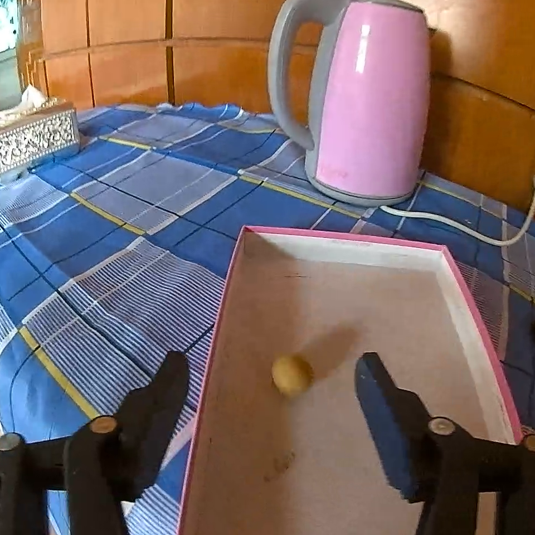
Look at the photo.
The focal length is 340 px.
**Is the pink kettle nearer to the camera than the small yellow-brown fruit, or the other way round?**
the small yellow-brown fruit

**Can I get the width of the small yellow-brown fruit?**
0.026 m

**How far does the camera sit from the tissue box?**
0.433 m

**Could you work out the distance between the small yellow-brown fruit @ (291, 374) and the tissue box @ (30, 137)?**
0.544 m

